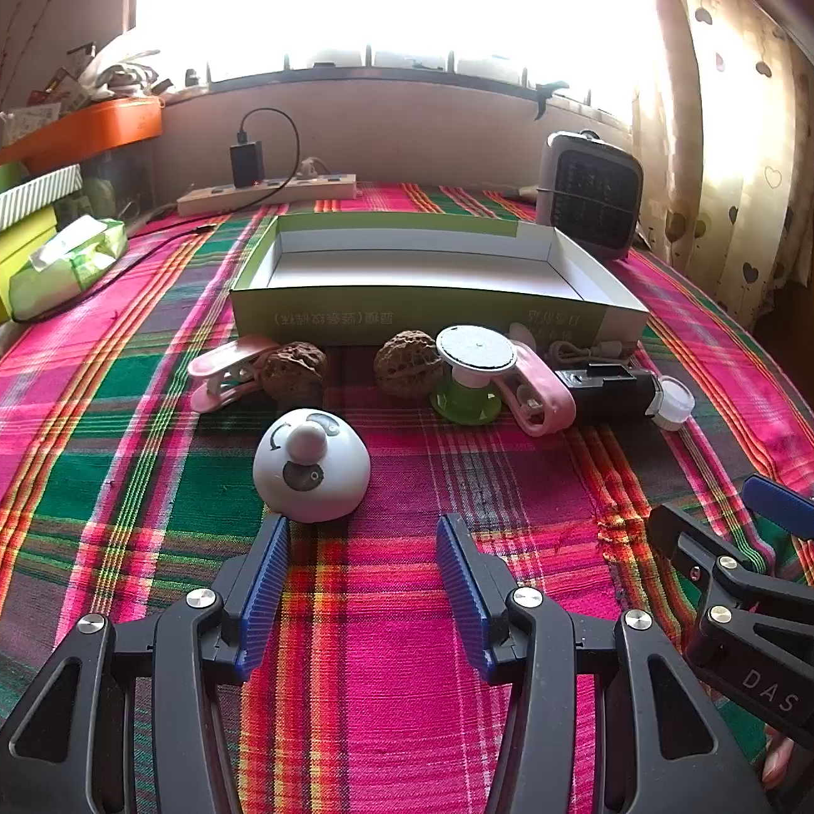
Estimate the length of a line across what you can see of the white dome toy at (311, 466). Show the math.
Real size: about 3.9 cm
Opposite edges: (259, 443), (365, 490)
Size in pixels = sqrt((365 - 259)^2 + (490 - 443)^2) = 116 px
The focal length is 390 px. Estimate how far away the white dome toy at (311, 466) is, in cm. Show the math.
Depth = focal length * real size / size in pixels = 390 * 3.9 / 116 = 13.1 cm
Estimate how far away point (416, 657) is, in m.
0.10
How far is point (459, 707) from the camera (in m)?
0.09
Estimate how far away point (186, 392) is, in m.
0.18
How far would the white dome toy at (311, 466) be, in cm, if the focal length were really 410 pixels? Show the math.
Depth = focal length * real size / size in pixels = 410 * 3.9 / 116 = 13.8 cm
